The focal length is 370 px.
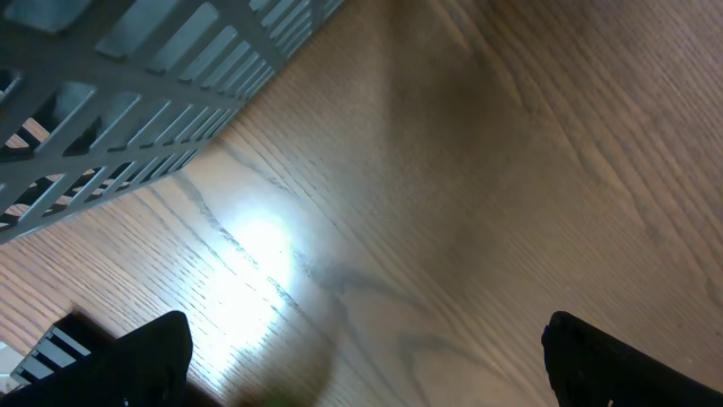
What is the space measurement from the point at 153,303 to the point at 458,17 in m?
0.354

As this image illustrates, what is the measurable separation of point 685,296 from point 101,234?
1.723ft

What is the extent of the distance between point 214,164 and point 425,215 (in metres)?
0.183

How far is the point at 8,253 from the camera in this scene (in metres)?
0.309

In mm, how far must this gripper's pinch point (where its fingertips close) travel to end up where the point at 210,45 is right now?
113

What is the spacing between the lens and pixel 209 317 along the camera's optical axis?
324 millimetres

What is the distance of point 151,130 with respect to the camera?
15.9 centimetres

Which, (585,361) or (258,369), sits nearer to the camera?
(585,361)

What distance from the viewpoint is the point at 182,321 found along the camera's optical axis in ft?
0.305

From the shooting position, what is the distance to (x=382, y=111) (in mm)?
302

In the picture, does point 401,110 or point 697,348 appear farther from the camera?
point 697,348

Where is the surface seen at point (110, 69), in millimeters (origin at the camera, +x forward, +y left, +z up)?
(98, 69, 36)

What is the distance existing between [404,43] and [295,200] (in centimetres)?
15.7

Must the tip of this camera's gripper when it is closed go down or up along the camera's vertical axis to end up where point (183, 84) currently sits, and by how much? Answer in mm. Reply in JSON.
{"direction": "up", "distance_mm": 80}

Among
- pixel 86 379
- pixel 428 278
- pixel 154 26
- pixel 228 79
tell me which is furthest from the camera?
pixel 428 278

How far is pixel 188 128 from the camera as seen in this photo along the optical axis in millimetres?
196

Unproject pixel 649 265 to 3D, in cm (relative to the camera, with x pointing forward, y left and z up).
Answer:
(33.0, -25.9, -5.5)

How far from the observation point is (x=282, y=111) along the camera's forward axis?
11.79 inches

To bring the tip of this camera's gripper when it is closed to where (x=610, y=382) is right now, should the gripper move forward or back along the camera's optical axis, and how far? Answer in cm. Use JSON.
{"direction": "back", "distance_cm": 2.5}

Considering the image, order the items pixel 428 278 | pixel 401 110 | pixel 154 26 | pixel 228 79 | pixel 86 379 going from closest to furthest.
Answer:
1. pixel 86 379
2. pixel 154 26
3. pixel 228 79
4. pixel 401 110
5. pixel 428 278

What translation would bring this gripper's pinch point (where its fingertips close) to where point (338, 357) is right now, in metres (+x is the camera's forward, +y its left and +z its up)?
(0.238, 0.023, -0.106)

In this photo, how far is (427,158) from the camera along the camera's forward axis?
1.015 ft

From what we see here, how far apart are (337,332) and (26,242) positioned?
27.6 centimetres

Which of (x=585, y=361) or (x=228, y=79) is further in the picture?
(x=228, y=79)

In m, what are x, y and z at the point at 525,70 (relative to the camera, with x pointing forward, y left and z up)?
(0.302, -0.133, 0.110)

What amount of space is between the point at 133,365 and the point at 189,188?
0.258 metres

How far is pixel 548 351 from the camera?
0.311 ft
